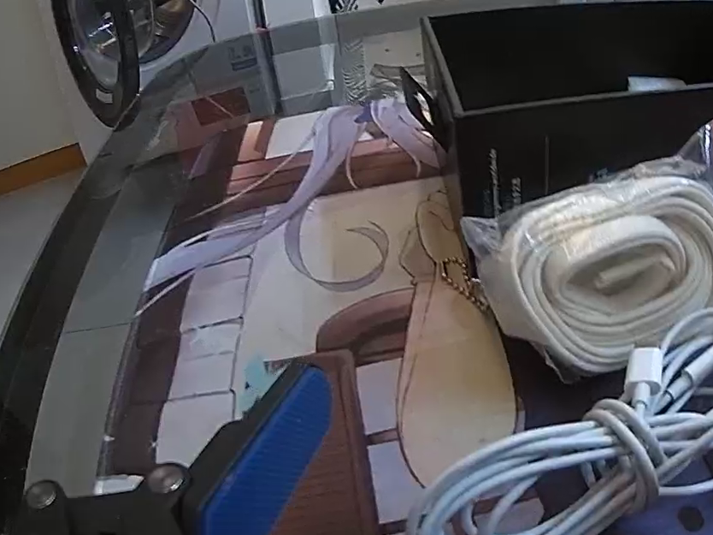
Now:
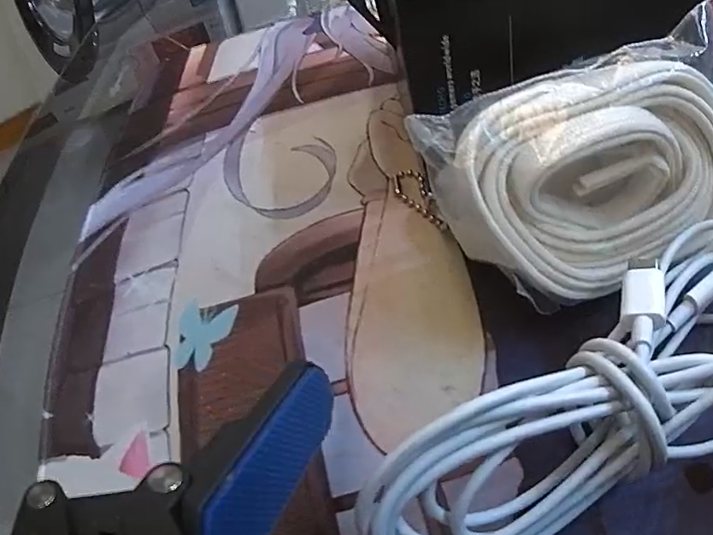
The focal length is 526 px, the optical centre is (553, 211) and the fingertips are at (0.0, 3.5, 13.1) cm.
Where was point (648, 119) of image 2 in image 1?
[658, 226]
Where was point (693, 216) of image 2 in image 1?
[693, 305]
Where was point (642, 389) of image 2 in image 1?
[639, 438]
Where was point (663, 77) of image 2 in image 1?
[671, 191]
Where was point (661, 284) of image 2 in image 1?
[660, 359]
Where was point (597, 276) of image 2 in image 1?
[611, 353]
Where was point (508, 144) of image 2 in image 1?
[543, 245]
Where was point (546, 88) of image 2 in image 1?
[575, 199]
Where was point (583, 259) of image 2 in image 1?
[600, 339]
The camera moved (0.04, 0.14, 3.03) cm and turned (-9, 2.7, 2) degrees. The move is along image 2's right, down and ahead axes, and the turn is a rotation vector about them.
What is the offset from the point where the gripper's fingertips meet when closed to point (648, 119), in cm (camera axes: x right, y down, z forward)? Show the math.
In image 1: (658, 226)
Lens distortion: too large to triangulate
Depth by eye ≈ 12.6 cm
Right of the camera = (x − centre x) × depth / focal length = (648 − 553) × 12.6 / 526 = 2.3 cm
Down from the camera = (y − centre y) × depth / focal length = (119 − 211) × 12.6 / 526 = -2.2 cm
Offset = (right, down, depth) − fingertips = (2.3, -2.2, 12.6) − (0.0, 3.5, 13.1) = (2.3, -5.7, -0.5) cm
Is that point where the fingertips would close? no
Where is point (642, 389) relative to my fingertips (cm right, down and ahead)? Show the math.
In image 1: (639, 438)
Lens distortion: too large to triangulate
Depth by eye ≈ 9.8 cm
Right of the camera ≈ 1.7 cm
Down from the camera ≈ 3.5 cm
Offset = (right, down, depth) − fingertips = (1.7, 3.5, 9.8) − (0.0, 3.5, 13.1) = (1.7, 0.0, -3.3) cm
Is that point where the fingertips would close? maybe
